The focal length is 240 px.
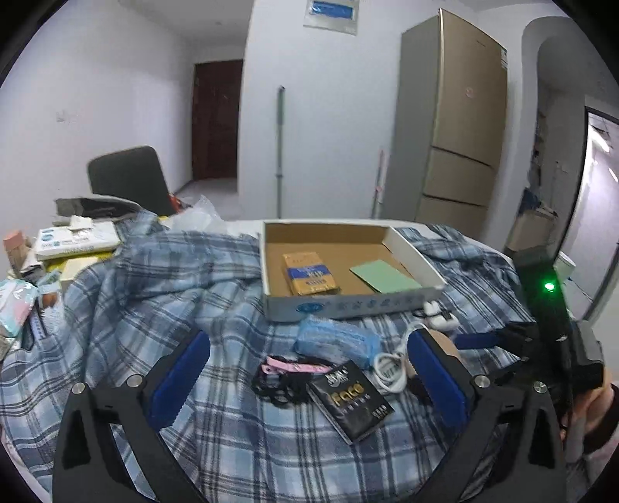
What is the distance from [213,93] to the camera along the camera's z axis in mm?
2962

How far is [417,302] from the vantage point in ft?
0.954

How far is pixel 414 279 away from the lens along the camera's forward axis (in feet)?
1.179

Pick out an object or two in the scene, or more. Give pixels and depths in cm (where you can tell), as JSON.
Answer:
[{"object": "green light", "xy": [549, 286]}, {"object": "black chair", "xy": [128, 178], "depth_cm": 67.6}, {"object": "black tissue pack", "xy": [350, 398], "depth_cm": 16.5}, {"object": "tall fridge", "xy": [460, 128], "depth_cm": 86.4}]

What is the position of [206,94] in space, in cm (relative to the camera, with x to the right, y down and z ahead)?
(-170.3, -276.0, 295.4)

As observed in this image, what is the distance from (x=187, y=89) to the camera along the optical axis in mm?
2693

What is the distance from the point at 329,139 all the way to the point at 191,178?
3296 millimetres

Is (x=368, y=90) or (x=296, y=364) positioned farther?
(x=368, y=90)

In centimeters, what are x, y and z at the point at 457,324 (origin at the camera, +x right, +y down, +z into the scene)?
(18.8, 8.0, 25.0)

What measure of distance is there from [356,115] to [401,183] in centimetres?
50.5

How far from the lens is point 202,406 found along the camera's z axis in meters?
0.163

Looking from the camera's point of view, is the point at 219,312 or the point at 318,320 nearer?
the point at 318,320

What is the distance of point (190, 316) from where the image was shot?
0.755ft

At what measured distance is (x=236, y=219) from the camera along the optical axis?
245.2 centimetres

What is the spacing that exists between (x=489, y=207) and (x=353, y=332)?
162.4 cm

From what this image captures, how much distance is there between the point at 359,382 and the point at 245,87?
1.489 meters

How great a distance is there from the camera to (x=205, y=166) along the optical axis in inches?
142.29
